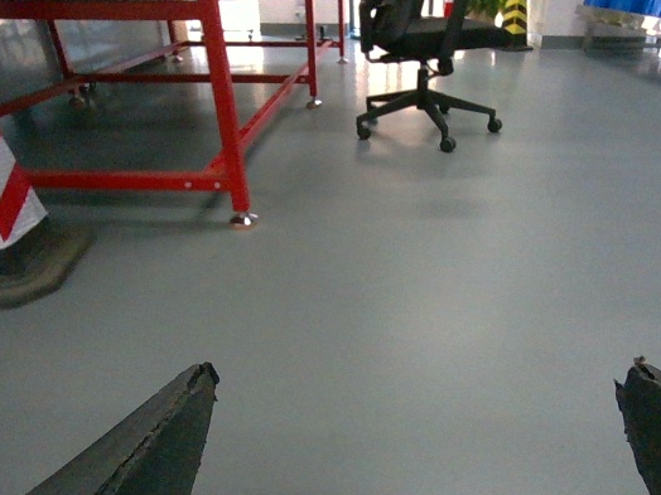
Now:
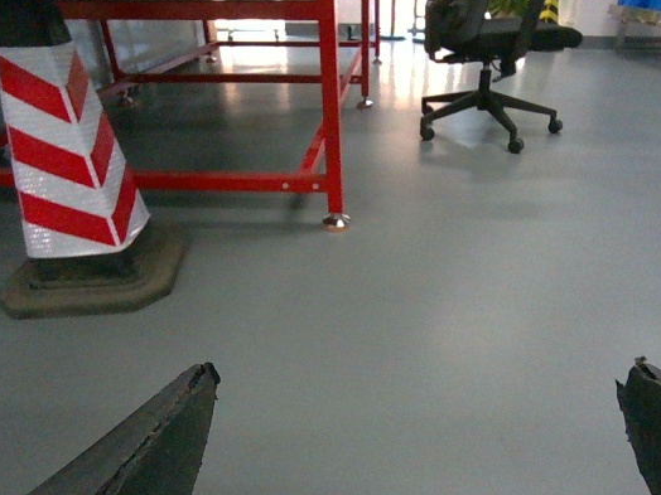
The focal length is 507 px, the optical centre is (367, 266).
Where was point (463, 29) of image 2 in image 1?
[392, 29]
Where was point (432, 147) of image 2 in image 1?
[368, 146]
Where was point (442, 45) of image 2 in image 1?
[375, 45]
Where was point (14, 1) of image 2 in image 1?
out of view
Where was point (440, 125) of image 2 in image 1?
[382, 124]
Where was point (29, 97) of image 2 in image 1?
out of view
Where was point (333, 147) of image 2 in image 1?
[232, 147]
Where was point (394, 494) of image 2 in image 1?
[212, 487]
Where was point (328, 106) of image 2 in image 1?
[222, 107]
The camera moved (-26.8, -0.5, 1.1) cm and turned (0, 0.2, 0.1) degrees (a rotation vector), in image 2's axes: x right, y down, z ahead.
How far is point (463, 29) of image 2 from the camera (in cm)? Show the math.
In image 1: (392, 29)
Lens distortion: small
Without the rotation = (392, 29) rotated by (0, -0.2, -0.1) degrees = (390, 29)
Shift in x = 390 - 463 = -73 px
Pixels from centre = 390 - 367 = 23 px
Depth = (focal length × move right - pixels from centre × move ahead) / shift = (507 × (-26.8) - 23 × 1.1) / (-73) = (-13587.6 - 25.3) / (-73) = -13612.9 / (-73) = 186.5 cm
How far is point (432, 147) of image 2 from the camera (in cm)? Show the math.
In image 1: (368, 146)
Lens distortion: small
Without the rotation = (368, 146) rotated by (0, -0.2, -0.1) degrees = (366, 146)
Shift in x = 366 - 432 = -66 px
Pixels from centre = 366 - 367 = -1 px
Depth = (focal length × move right - pixels from centre × move ahead) / shift = (507 × (-26.8) - (-1) × 1.1) / (-66) = (-13587.6 - (-1.1)) / (-66) = -13586.5 / (-66) = 205.9 cm
